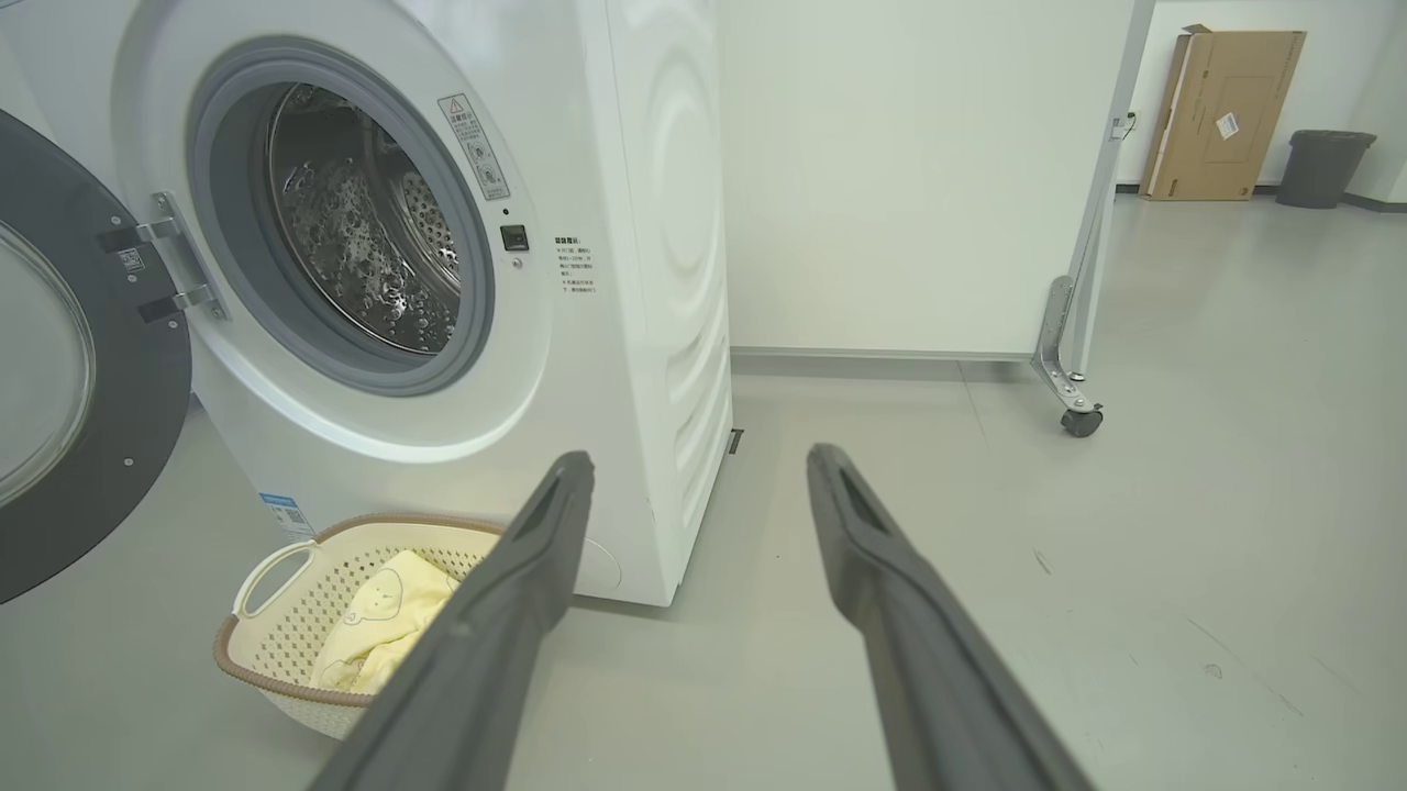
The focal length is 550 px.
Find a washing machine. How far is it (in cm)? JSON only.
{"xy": [510, 325], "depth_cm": 51.0}
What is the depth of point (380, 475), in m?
0.642
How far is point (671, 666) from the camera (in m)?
0.613
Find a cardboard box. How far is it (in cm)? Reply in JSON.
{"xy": [1233, 67], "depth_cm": 225.6}
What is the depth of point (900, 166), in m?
0.942
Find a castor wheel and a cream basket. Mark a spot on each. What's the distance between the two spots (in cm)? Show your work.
Castor wheel: pixel (1082, 421), depth ≈ 91.8 cm
Cream basket: pixel (270, 635), depth ≈ 56.8 cm
Gap across the image ≈ 112.3 cm
Depth gap = 91.8 - 56.8 = 35.0 cm
Distance = √(gap across the image² + depth gap²) = √(112.3² + 35.0²) = 117.6 cm
